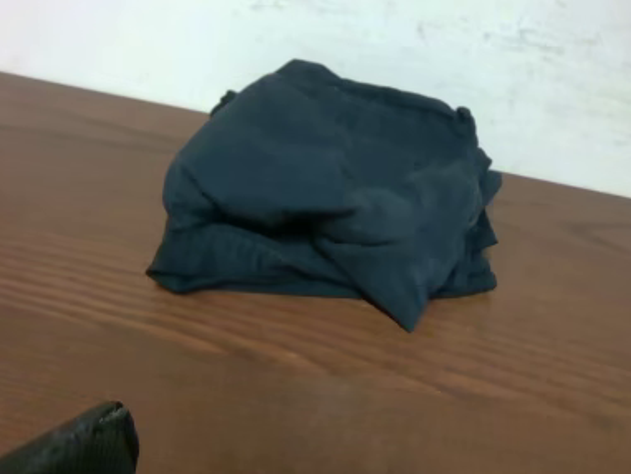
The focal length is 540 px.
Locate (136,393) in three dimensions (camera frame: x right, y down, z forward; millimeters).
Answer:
(-92, 82, 297)

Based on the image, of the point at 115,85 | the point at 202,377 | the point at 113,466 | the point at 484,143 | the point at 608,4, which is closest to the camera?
the point at 113,466

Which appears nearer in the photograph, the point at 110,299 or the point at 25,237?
the point at 110,299

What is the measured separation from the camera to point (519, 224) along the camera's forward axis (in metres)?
0.492

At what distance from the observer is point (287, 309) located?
1.192 ft

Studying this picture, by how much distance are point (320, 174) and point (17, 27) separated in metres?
0.461

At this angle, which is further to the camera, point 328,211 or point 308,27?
point 308,27

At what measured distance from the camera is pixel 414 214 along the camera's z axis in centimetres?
35.3

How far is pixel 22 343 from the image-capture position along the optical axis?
1.050 feet

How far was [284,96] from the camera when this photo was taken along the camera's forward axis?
42.6 centimetres

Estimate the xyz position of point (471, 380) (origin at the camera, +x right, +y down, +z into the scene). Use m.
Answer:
(0.096, 0.089, 0.322)

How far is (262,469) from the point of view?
0.264 metres

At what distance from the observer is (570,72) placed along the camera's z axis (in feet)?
1.702

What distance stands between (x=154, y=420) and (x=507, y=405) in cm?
19.6

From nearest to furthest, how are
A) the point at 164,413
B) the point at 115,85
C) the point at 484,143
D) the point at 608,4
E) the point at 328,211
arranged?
the point at 164,413 → the point at 328,211 → the point at 608,4 → the point at 484,143 → the point at 115,85

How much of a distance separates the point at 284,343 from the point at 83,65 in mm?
457

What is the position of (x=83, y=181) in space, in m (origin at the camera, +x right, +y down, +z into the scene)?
(-0.189, -0.046, 0.476)

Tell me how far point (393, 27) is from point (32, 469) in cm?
53.6

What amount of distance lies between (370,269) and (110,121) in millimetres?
360

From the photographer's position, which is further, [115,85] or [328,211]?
[115,85]

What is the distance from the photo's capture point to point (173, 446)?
271 millimetres

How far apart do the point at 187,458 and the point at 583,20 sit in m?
0.505

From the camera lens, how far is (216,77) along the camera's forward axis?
608 millimetres
